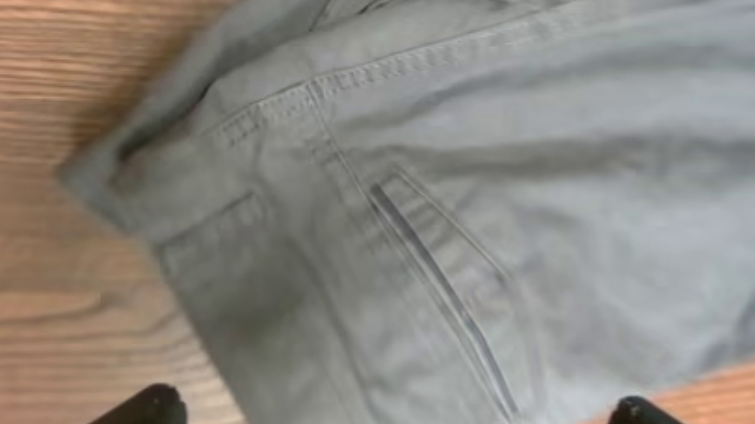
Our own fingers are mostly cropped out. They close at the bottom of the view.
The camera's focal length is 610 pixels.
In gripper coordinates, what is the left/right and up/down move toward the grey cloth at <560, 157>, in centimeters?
8.0 centimeters right, 4.0 centimeters down
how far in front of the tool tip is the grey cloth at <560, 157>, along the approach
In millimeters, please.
Roughly 212 millimeters
